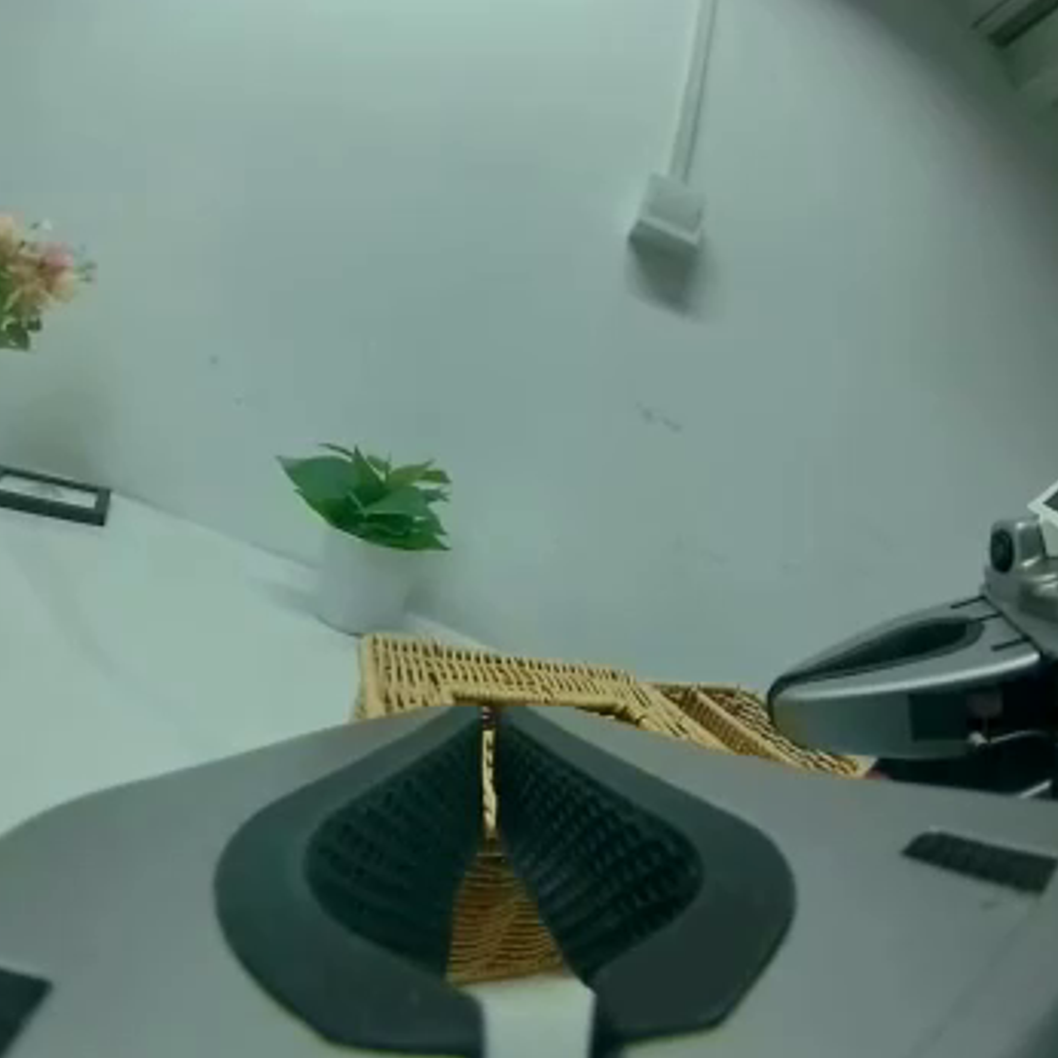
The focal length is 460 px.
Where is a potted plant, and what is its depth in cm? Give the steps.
Location: (377, 506)
Endpoints: (360, 451), (401, 618)
Span in the image = sqrt((401 - 360)^2 + (618 - 451)^2) = 172 px
Physical span: about 16.8 cm
Distance = focal length * physical span / span in the image = 460 * 16.8 / 172 = 44.9 cm
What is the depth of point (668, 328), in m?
0.594
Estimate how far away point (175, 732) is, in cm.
21.5
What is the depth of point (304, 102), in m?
0.560
